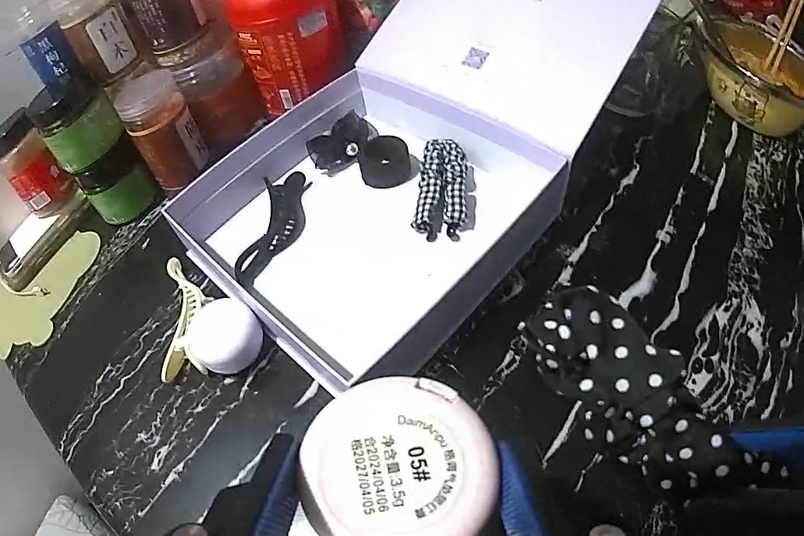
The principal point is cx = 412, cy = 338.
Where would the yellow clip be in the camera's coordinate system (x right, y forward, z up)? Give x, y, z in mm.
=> (-170, 348, 14)
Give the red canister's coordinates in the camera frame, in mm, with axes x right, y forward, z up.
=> (-105, 340, 248)
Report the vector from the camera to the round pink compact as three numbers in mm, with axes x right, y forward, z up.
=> (-1, 104, -34)
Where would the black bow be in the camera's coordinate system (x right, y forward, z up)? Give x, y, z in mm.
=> (-61, 397, 157)
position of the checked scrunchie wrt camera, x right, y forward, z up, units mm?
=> (29, 368, 105)
